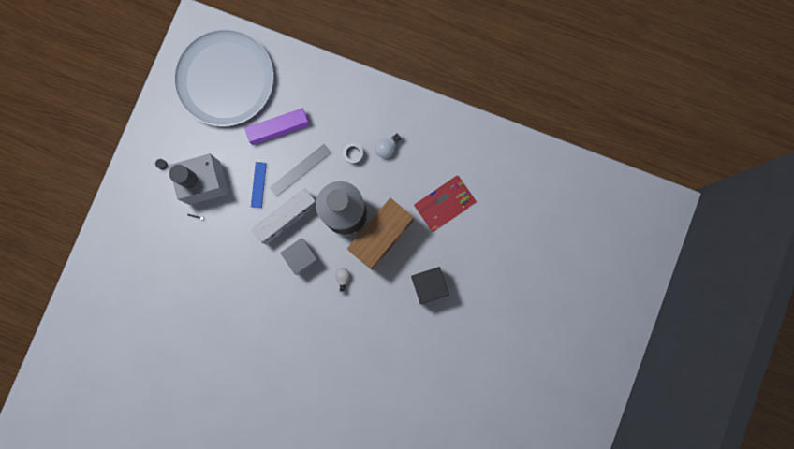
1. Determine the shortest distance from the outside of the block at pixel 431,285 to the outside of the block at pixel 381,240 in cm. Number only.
5.2
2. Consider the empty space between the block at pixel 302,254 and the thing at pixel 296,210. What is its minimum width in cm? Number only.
2.9
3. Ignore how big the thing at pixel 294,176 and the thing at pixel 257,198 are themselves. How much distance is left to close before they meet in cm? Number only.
0.8
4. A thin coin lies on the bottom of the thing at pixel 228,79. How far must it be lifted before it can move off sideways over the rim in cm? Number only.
1.4
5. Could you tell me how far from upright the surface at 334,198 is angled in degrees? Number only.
90
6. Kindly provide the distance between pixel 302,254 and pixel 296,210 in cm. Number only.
6.8
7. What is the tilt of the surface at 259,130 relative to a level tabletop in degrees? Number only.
0
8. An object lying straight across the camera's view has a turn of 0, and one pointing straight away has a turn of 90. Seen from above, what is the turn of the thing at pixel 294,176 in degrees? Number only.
39
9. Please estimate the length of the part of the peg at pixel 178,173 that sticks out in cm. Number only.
5.1
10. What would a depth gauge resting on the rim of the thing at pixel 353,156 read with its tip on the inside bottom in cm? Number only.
1.6
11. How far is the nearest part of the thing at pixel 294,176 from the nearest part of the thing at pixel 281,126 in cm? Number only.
3.8
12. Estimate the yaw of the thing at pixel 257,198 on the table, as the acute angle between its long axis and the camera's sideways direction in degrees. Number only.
85
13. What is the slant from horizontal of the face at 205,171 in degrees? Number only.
0
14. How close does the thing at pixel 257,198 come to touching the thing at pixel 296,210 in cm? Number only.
2.4
